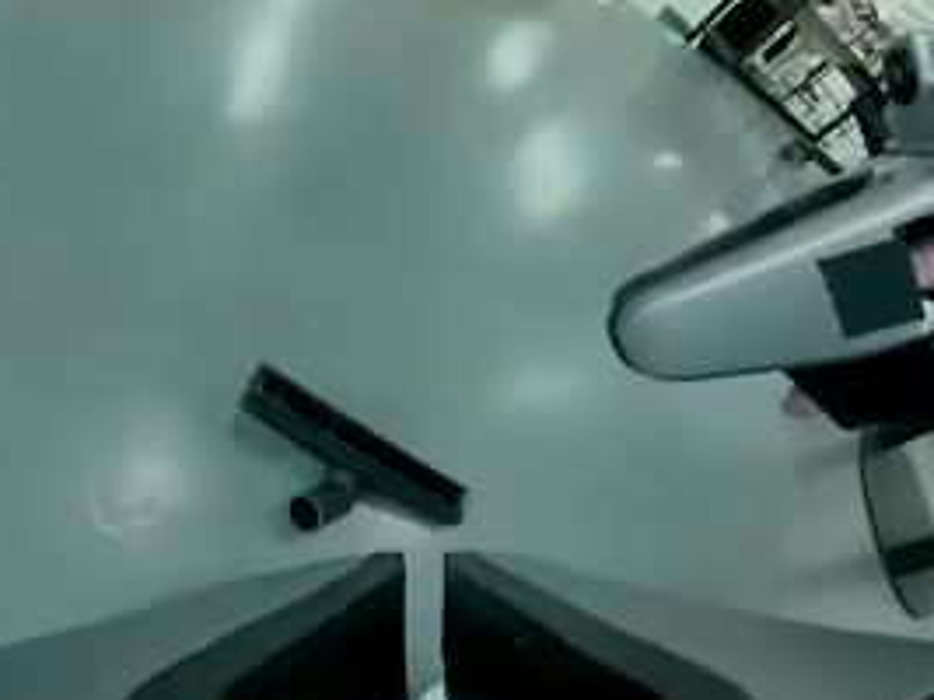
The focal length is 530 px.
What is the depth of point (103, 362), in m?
0.451
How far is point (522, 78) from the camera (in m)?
1.146
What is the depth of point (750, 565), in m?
0.699
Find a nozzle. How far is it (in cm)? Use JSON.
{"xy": [355, 446], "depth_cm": 49.9}
